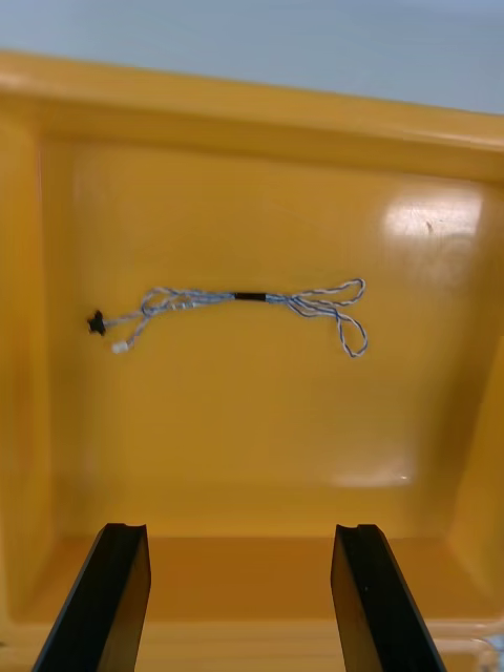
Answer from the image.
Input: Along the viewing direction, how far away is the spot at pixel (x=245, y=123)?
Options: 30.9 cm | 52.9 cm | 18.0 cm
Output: 18.0 cm
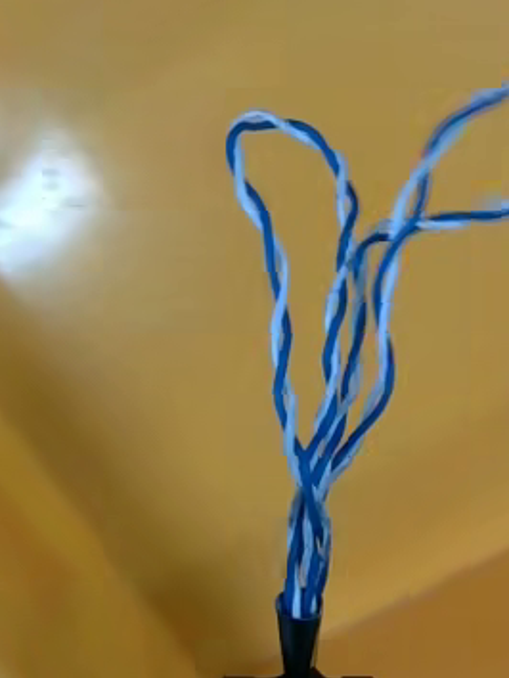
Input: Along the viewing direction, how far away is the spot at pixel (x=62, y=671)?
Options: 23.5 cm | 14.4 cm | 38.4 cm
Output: 23.5 cm
